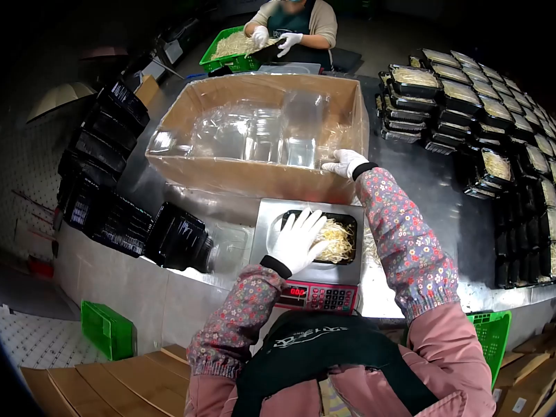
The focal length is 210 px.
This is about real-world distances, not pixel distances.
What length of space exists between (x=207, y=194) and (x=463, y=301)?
105.5 cm

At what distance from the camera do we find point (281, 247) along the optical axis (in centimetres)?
44.5

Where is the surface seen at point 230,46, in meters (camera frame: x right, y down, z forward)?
(-0.402, -1.253, 1.286)

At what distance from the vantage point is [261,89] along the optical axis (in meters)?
0.81

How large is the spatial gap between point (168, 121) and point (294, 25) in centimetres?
80.2

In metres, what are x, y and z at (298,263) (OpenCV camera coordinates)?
(0.041, 0.111, 0.424)

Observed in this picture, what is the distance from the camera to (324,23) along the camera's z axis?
0.80 metres

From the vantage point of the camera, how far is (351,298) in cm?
52.5

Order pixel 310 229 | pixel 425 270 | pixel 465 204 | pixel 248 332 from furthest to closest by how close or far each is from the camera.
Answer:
pixel 465 204 > pixel 310 229 > pixel 248 332 > pixel 425 270

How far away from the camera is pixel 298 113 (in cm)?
73.2

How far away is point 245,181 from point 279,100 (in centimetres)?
45.5

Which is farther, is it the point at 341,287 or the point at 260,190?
the point at 260,190

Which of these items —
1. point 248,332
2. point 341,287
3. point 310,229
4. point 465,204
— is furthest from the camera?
point 465,204

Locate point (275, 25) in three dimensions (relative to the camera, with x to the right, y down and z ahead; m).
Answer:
(-0.045, -1.022, 0.874)

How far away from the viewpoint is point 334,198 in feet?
2.04

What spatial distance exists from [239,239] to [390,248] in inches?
19.85

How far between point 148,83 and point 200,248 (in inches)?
50.46

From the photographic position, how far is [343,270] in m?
0.51

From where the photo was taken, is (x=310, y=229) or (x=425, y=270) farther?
(x=310, y=229)

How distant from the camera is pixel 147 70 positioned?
230.2 cm

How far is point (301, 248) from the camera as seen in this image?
44.0 cm

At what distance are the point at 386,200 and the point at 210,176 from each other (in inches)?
20.38

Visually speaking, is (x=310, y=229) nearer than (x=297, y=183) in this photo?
Yes
